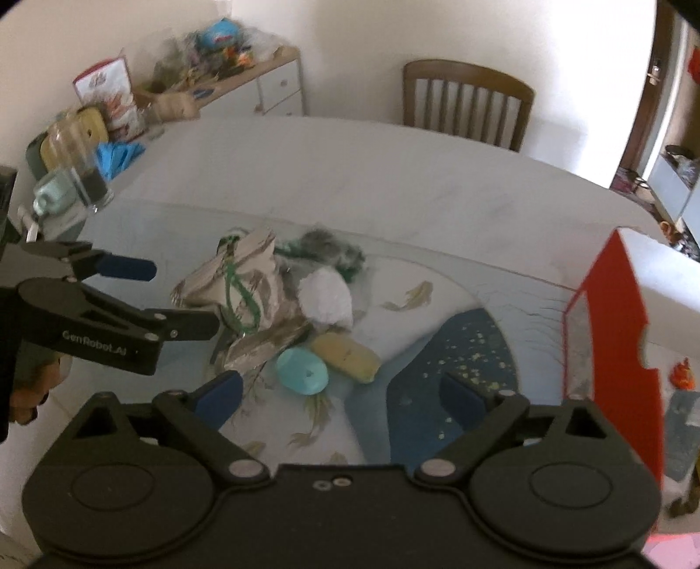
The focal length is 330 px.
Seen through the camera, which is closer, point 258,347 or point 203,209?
point 258,347

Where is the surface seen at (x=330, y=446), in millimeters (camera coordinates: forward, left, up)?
(208, 9, -100)

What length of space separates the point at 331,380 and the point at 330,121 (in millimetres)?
486

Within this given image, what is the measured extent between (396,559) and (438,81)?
4.039 feet

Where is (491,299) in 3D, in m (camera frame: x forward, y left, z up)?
(0.278, -0.136, 0.000)

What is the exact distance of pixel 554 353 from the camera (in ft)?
0.78

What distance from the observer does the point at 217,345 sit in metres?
0.26

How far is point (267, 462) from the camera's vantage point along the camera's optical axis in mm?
202

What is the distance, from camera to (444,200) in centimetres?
37.1

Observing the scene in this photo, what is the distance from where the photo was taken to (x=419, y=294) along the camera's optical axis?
28.5cm

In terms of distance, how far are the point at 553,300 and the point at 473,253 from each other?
0.318 feet

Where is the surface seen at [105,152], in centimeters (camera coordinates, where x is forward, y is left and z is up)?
(48.6, 48.7, 30.2)

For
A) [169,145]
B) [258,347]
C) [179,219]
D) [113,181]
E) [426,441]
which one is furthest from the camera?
[169,145]

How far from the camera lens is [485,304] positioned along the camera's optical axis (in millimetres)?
275

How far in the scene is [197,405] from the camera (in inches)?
3.55

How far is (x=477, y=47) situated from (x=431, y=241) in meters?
0.98

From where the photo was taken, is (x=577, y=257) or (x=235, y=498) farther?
(x=577, y=257)

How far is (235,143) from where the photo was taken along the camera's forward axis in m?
0.51

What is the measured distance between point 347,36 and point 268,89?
0.36m

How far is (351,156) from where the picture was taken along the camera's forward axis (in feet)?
1.46

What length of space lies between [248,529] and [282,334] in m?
0.21

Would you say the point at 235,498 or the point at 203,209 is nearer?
the point at 235,498

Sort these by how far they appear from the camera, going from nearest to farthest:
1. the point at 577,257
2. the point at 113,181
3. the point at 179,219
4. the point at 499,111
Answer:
the point at 577,257
the point at 179,219
the point at 113,181
the point at 499,111
